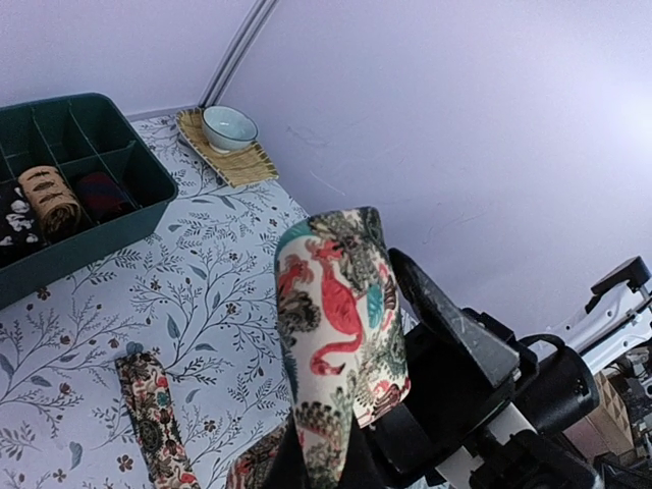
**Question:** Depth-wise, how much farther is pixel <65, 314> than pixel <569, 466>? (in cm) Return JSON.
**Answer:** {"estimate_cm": 21.6}

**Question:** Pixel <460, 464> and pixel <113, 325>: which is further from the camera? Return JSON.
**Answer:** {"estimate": "pixel <113, 325>"}

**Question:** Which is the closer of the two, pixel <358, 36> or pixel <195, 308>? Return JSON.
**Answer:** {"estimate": "pixel <195, 308>"}

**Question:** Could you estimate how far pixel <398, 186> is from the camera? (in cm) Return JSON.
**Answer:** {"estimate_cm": 65.9}

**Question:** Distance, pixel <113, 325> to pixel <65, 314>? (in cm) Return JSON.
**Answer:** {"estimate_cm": 5.7}

